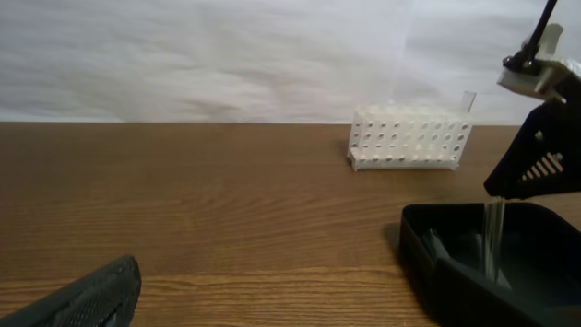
**Question:** What depth does the camera see the pale wall at [225, 53] at, in millimetres? Digits only.
**Answer:** 555

**Question:** I'm trying to figure out if the surface at [56, 260] or the surface at [300, 23] is closer to the camera. Which?
**Answer:** surface at [56, 260]

**Question:** Estimate how far the pale wall at [225, 53] lies from the tray at [428, 251] in the physical scene. In millimetres, please. Digits only.
**Answer:** 469

